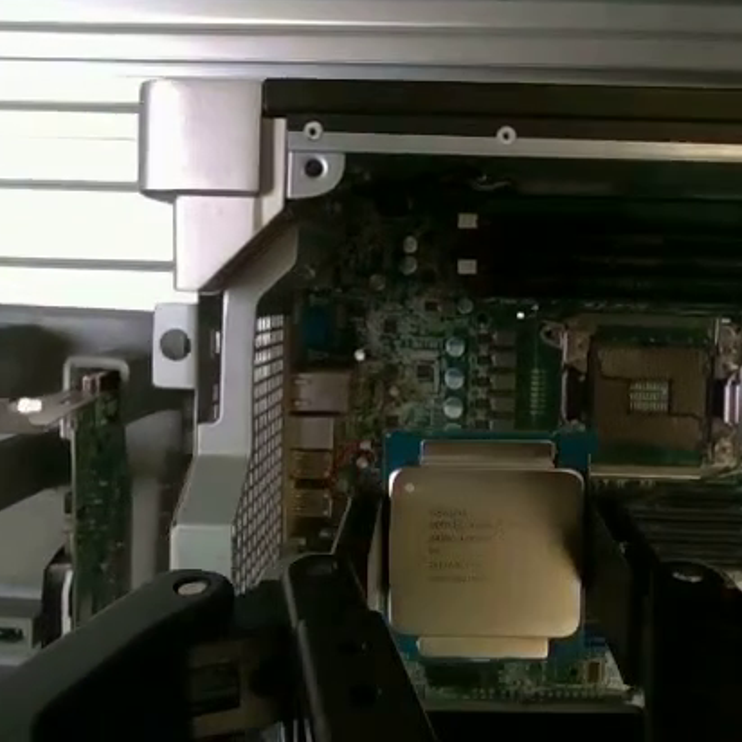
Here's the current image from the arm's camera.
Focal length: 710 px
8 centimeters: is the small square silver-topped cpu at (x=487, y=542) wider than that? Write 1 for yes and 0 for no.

0

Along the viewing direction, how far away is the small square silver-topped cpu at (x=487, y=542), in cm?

14.4 centimeters.

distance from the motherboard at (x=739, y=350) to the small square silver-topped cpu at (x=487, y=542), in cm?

22.7 centimeters.

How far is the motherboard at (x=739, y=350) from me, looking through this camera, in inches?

12.8 inches.

